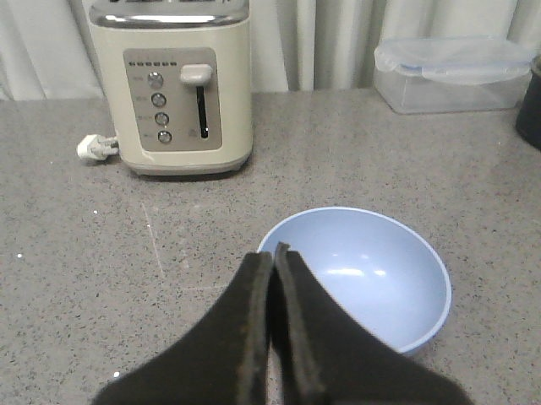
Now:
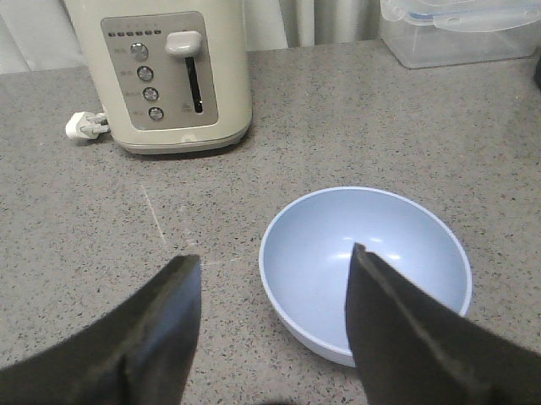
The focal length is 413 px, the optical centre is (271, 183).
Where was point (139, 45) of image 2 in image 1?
[155, 74]
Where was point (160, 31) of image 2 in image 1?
[175, 63]
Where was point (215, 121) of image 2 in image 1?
[218, 146]
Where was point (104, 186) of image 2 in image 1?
[109, 202]
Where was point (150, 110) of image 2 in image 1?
[160, 133]
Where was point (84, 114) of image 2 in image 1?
[95, 136]
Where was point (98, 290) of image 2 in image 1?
[97, 295]
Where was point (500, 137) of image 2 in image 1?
[483, 176]
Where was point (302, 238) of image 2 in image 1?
hidden
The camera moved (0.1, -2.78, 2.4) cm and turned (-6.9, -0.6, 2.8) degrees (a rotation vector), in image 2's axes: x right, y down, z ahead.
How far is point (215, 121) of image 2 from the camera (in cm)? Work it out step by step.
Match in image 1: (218, 146)
Lens distortion: small
With the camera's turn undone = (218, 146) rotated by (6.9, 0.6, -2.8) degrees = (218, 98)
Parallax in y = 98 − 121 = -23 px
Pixels from centre = 98 − 183 = -85 px
Depth = (focal length × move down − pixels from centre × move ahead) / parallax = (413 × (-2.78) − (-85) × 2.4) / (-23) = (-1148.14 − (-204)) / (-23) = -944.14 / (-23) = 41.0 cm
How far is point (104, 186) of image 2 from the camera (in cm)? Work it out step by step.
Match in image 1: (109, 202)
Lens distortion: small
With the camera's turn undone = (109, 202) rotated by (6.9, 0.6, -2.8) degrees = (114, 160)
Parallax in y = 160 − 186 = -26 px
Pixels from centre = 160 − 183 = -23 px
Depth = (focal length × move down − pixels from centre × move ahead) / parallax = (413 × (-2.78) − (-23) × 2.4) / (-26) = (-1148.14 − (-55.2)) / (-26) = -1092.94 / (-26) = 42.0 cm
